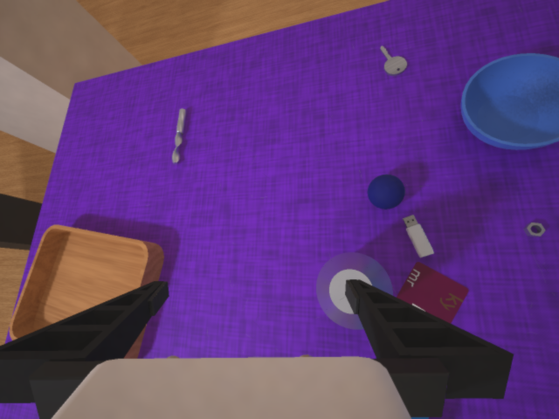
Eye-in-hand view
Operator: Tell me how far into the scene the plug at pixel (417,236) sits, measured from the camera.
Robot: approx. 28.7 cm
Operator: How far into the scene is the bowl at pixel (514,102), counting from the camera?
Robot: approx. 29.7 cm
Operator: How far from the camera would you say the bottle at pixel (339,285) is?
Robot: approx. 18.7 cm
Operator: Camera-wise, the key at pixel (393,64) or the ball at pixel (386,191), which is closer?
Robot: the ball
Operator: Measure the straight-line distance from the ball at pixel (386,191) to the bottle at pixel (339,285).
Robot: approx. 13.9 cm
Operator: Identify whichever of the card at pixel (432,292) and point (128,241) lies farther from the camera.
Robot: point (128,241)
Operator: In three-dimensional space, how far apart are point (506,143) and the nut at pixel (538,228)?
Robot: approx. 9.1 cm
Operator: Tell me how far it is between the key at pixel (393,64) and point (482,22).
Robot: approx. 11.6 cm
